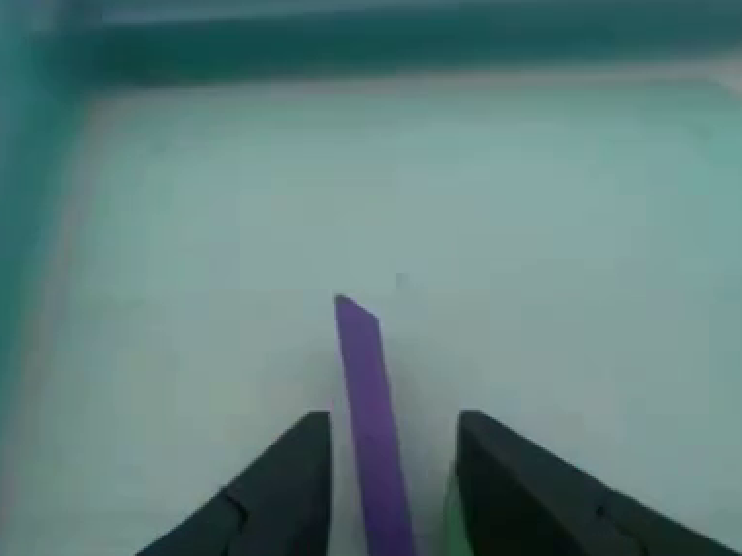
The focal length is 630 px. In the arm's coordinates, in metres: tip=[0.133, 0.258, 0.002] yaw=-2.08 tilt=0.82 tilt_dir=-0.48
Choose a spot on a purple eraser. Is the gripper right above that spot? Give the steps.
Purple eraser: pixel (373, 441)
Where the gripper would land: (394, 464)
Gap right in the image ~ -0.003 m
Gap up in the image ~ 0.004 m
Image right, in the arm's axes = (cos(yaw), sin(yaw)) = (cos(-2.08), sin(-2.08)) = (-0.487, -0.873)
Image up, in the arm's axes = (-sin(yaw), cos(yaw)) = (0.873, -0.487)
Move = gap right * image right + gap up * image up = -0.003 * (-0.487, -0.873) + 0.004 * (0.873, -0.487) = (0.005, 0.001) m
Goal = tip + move = (0.133, 0.258) + (0.005, 0.001) = (0.138, 0.259) m
Length of the move = sqrt(0.005**2 + 0.001**2) = 0.005 m
Lined up (within 0.02 m)? 0.005 < 0.02, so yes
